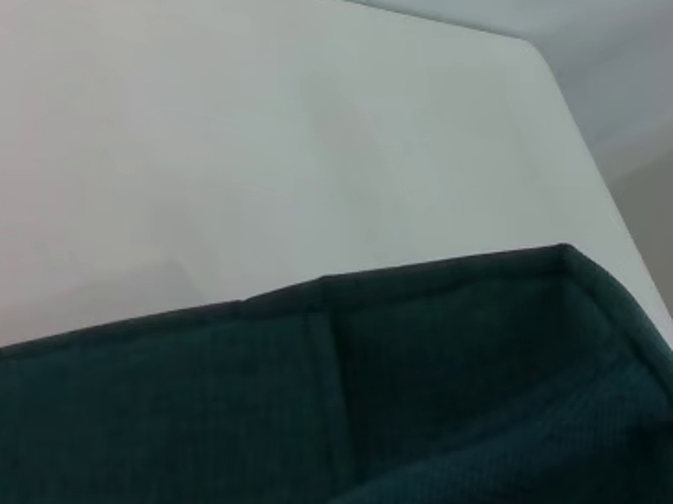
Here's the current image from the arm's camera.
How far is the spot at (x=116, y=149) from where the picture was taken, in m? 0.433
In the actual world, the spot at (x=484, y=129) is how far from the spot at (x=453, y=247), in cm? 12.1
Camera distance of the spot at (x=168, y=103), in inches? 18.4
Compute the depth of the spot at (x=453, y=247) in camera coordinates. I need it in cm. 60.1
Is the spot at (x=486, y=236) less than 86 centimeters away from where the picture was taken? yes
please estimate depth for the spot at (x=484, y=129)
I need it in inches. 27.3
